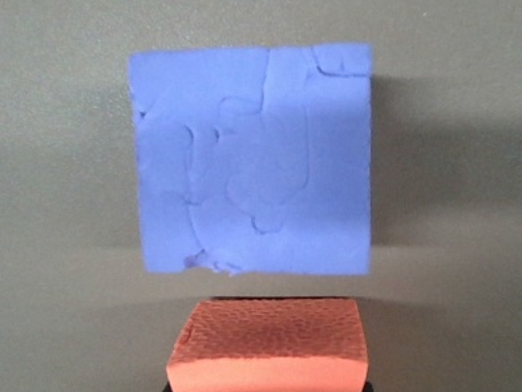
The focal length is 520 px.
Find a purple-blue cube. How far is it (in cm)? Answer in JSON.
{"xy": [257, 161], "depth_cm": 13.3}
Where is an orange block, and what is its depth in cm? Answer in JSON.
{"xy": [264, 359], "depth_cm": 14.4}
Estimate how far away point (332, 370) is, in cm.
14.5
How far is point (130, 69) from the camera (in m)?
0.129
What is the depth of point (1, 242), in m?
0.205
